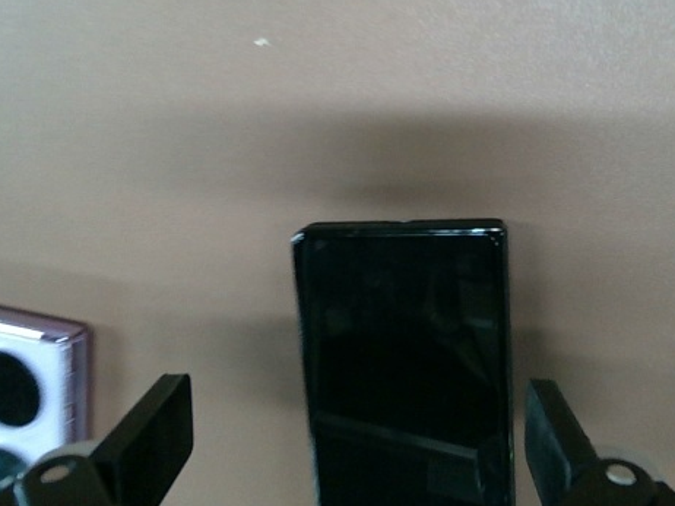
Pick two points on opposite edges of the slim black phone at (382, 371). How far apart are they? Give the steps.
Physical span ≈ 6.3 cm
Endpoints: (305, 374), (509, 368)
Apparent span = sqrt((509 - 305)^2 + (374 - 368)^2) = 204 px
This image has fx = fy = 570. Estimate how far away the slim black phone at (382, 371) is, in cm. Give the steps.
Distance = focal length * physical span / apparent span = 570 * 6.3 / 204 = 17.6 cm
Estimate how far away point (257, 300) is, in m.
0.20
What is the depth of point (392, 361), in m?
0.17
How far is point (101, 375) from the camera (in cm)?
22.1
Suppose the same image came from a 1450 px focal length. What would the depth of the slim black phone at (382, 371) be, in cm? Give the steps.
Distance = focal length * physical span / apparent span = 1450 * 6.3 / 204 = 44.8 cm
